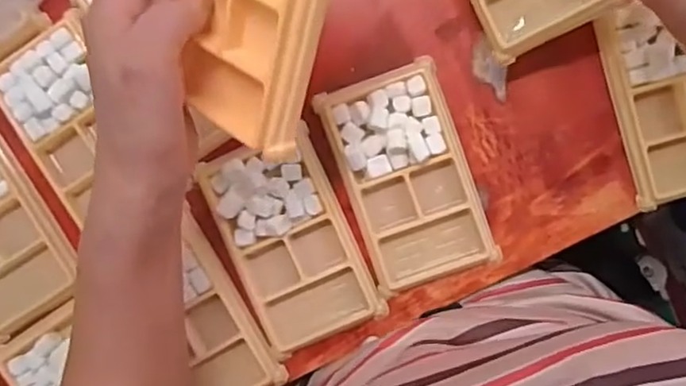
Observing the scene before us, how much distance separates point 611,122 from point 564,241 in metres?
0.082

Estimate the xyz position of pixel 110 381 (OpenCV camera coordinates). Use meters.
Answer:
(-0.114, 0.093, 0.315)

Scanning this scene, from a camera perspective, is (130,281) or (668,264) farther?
(668,264)

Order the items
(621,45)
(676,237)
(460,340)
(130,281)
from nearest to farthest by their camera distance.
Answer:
(130,281), (460,340), (621,45), (676,237)

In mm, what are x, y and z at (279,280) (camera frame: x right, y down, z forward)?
(-42, 58, 420)

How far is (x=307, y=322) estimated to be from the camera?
1.382ft

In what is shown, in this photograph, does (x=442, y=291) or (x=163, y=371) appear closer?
(x=163, y=371)

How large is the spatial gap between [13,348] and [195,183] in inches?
6.63

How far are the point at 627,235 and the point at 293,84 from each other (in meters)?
0.919

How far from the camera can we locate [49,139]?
1.373 ft

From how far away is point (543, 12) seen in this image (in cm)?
38.6

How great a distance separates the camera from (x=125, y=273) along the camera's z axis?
1.016 feet

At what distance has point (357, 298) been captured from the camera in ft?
1.387

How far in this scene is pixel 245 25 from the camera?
307mm

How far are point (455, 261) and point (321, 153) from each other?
4.39 inches

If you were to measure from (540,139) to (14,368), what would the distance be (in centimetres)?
37.7

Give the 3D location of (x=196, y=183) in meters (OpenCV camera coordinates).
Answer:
(-0.096, -0.007, 0.420)

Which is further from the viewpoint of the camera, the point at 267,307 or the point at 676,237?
the point at 676,237

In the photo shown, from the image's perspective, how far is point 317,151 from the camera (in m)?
0.416

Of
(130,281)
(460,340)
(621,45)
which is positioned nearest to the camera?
(130,281)

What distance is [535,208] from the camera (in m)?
0.414

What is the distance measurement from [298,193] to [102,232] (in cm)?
13.8

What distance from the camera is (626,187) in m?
0.412
